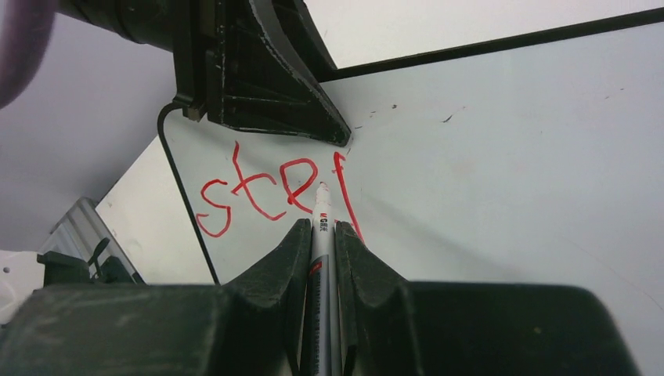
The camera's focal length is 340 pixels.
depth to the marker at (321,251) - 12.5cm
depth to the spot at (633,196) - 17.7cm
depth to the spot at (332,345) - 8.9cm
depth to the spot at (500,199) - 20.1cm
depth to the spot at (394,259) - 24.3cm
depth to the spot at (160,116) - 26.5cm
